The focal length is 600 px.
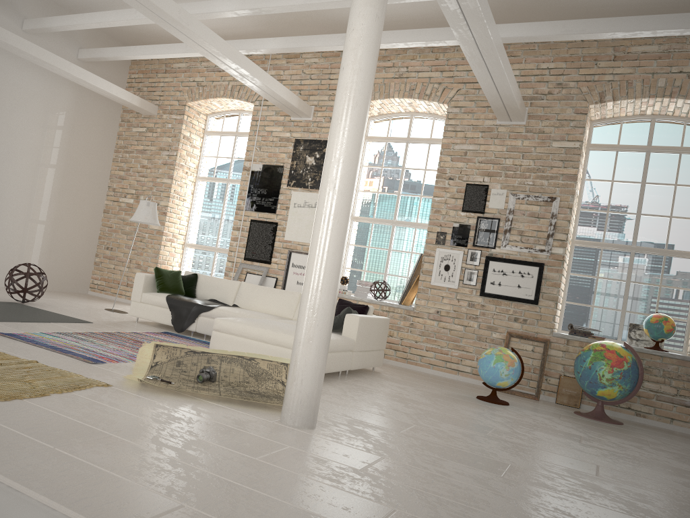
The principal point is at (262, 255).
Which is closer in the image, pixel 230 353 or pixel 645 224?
pixel 230 353

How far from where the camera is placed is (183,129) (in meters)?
10.8

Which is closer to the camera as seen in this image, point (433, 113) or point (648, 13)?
point (648, 13)

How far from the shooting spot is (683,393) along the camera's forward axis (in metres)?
6.74

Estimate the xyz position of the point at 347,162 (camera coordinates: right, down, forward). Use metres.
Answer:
(0.55, -0.60, 3.91)

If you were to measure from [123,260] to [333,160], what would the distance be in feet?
25.7

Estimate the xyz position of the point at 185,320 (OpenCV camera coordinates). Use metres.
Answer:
(-0.97, 0.82, 7.62)

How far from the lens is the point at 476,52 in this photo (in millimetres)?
6023

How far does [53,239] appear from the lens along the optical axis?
10594 mm

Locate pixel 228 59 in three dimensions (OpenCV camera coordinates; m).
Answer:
(-0.42, -2.44, 7.46)

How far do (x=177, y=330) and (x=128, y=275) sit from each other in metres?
3.66

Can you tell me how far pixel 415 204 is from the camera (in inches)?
363

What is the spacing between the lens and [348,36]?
4004 millimetres

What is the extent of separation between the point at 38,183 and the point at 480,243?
23.3 ft

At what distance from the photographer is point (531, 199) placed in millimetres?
7744

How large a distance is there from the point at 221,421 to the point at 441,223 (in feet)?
18.2

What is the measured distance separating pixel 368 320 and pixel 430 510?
4.05 meters

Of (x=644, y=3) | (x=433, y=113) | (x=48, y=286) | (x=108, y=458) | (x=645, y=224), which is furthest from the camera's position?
(x=48, y=286)

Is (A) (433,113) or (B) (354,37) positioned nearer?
(B) (354,37)

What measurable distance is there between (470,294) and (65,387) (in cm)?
580

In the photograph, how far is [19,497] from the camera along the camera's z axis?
221 centimetres

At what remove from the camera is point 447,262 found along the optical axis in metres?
8.19

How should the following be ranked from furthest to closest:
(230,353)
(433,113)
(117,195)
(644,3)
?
(117,195)
(433,113)
(644,3)
(230,353)
